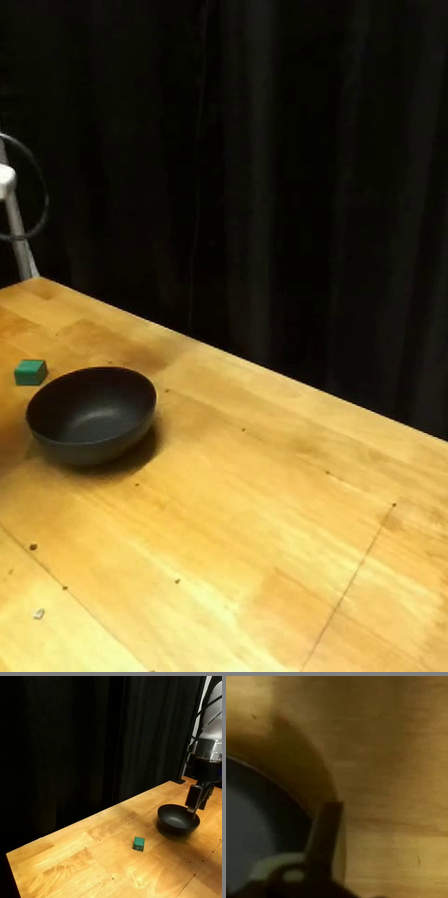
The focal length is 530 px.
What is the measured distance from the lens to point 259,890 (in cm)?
11.7

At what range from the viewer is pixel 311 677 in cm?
31.5

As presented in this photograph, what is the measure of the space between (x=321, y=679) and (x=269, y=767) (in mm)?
62

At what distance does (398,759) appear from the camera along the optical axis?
0.33 m

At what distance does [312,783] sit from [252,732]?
4.7cm

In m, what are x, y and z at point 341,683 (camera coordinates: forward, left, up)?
(0.315, -0.003, 0.061)

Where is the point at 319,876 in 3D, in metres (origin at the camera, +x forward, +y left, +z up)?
(0.114, 0.004, -0.019)

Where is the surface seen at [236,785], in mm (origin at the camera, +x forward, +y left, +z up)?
(330, 60, 1)

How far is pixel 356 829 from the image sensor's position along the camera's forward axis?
34.2 cm

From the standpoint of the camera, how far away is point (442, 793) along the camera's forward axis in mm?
334

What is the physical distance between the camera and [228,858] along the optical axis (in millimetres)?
345

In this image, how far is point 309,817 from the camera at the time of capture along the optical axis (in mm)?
309

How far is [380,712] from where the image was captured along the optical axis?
0.32 metres

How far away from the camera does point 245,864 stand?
0.35m
